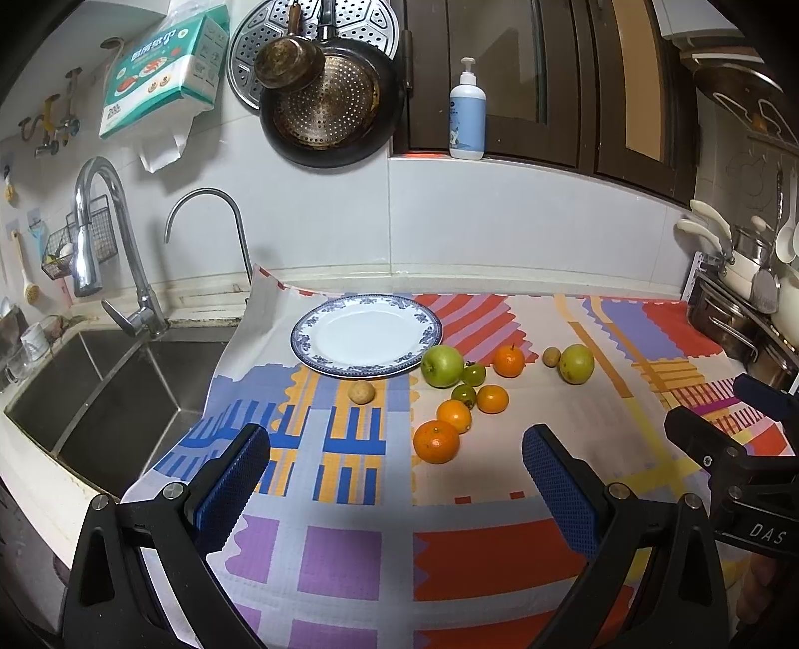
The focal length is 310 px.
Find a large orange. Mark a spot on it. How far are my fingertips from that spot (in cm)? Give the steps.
Where the fingertips would meet: at (395, 419), depth: about 13.1 cm
Large orange: at (437, 440), depth: about 25.8 cm
Forward = object depth - fingertip depth = 25.8 - 13.1 = 12.7 cm
Right of the fingertips: about 3.7 cm
Down from the fingertips: about 5.4 cm
Straight-line distance = sqrt(forward^2 + right^2 + down^2) = sqrt(12.7^2 + 3.7^2 + 5.4^2) = 14.3 cm
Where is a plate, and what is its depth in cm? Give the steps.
Location: (373, 334)
Edge pixels: (290, 336), (442, 336)
Apparent size = 442 - 290 = 152 px
Physical size: about 21.7 cm
Distance = focal length * physical size / apparent size = 310 * 21.7 / 152 = 44.3 cm
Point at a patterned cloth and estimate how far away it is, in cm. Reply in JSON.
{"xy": [356, 544], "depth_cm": 20.3}
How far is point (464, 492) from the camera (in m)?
0.242
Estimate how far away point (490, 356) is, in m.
0.404
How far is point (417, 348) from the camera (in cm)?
40.9
